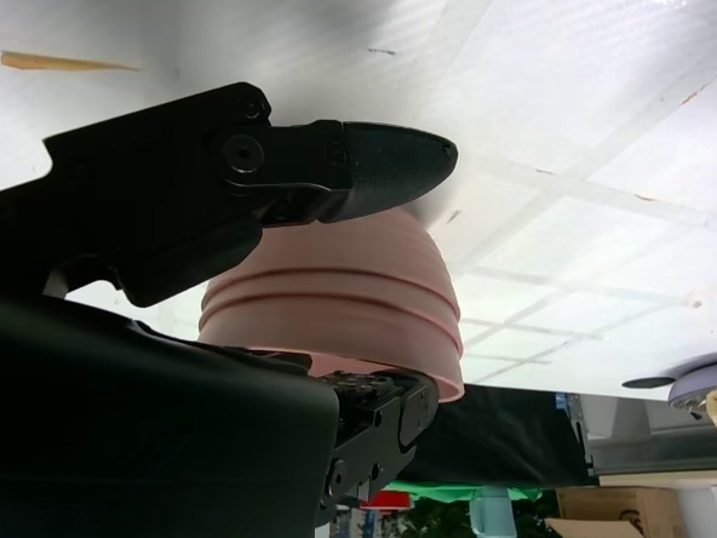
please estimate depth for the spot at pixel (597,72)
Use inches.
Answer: approximately 6.8 inches
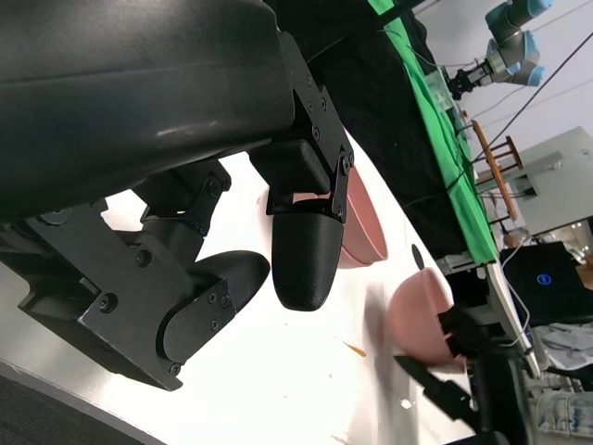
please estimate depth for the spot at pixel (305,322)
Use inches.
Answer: approximately 12.7 inches
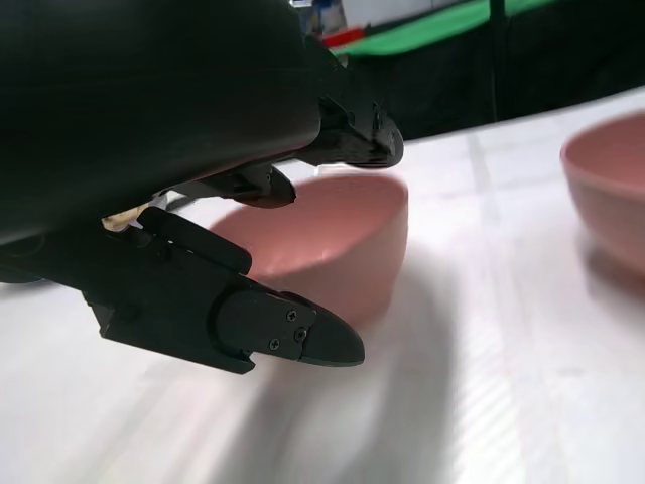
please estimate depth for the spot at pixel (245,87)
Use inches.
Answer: approximately 3.0 inches
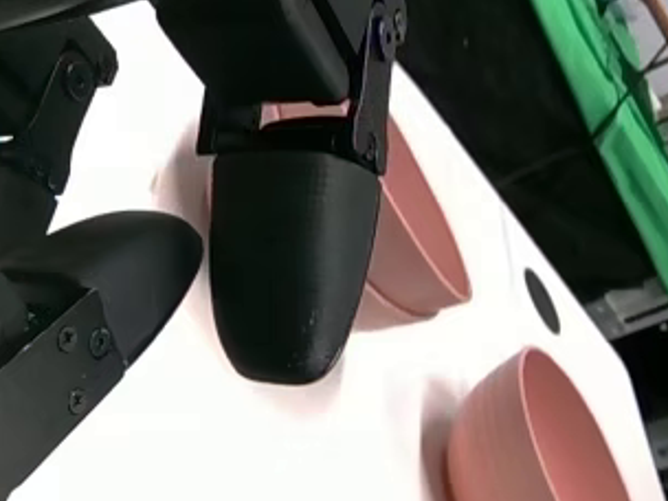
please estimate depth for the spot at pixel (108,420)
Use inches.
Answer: approximately 10.0 inches
